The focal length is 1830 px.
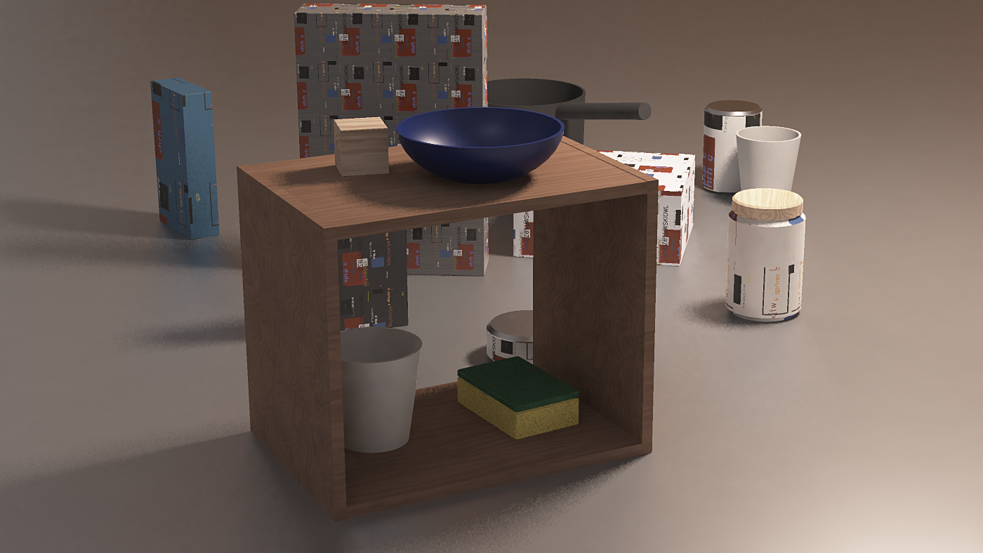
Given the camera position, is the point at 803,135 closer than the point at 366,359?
No

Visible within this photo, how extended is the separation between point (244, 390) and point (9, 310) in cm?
36.4

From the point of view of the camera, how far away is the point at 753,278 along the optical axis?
189.4 cm

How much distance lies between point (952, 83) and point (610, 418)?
1.54m

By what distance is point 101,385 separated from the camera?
69.10 inches

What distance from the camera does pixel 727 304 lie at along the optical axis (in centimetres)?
193.4

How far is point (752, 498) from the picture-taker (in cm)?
151.1

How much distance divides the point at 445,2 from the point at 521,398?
7.205 ft

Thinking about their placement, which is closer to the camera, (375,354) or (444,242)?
(375,354)

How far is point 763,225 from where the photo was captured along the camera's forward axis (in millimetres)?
1874

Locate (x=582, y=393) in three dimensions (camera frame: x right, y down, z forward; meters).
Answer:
(0.084, 0.107, 1.680)

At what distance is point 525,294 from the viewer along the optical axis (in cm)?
199.9

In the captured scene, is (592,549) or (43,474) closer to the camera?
(592,549)

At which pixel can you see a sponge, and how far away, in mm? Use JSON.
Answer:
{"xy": [518, 397], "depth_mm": 1607}

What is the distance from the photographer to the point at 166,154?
2208 mm

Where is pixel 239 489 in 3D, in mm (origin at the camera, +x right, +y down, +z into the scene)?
(-212, 179, 1534)

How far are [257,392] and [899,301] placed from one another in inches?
29.16

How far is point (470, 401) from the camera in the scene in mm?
1658
